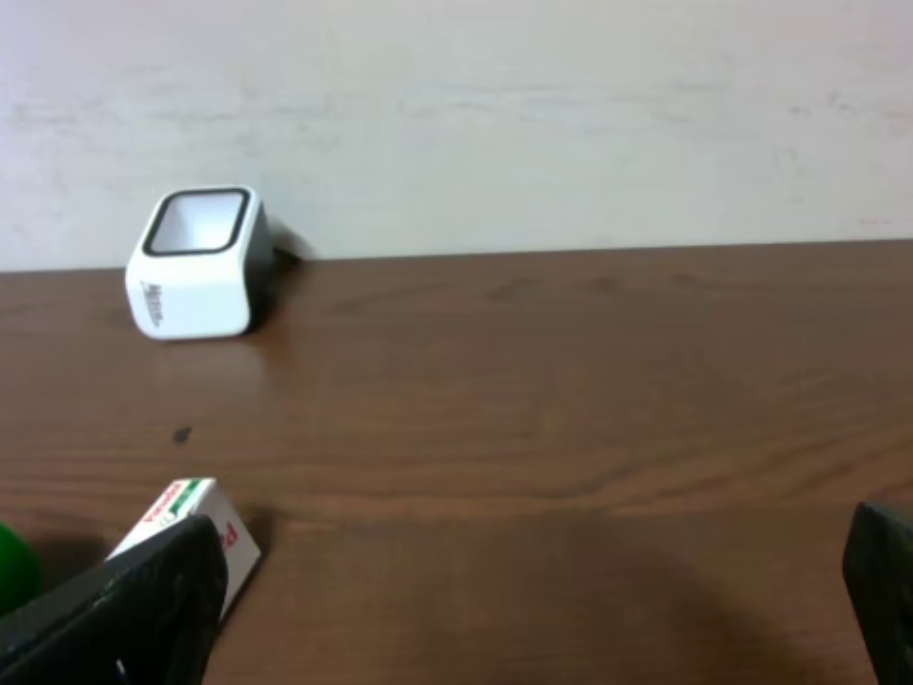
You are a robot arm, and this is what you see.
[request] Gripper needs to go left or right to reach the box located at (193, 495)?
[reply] left
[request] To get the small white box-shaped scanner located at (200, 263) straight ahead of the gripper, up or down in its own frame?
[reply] down
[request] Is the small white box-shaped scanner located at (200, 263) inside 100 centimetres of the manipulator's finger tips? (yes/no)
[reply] Yes.
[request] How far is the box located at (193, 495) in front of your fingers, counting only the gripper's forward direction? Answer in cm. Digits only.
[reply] 14
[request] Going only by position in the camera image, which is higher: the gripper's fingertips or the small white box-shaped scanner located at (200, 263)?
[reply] The small white box-shaped scanner located at (200, 263).
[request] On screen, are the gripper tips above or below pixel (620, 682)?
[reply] Above.
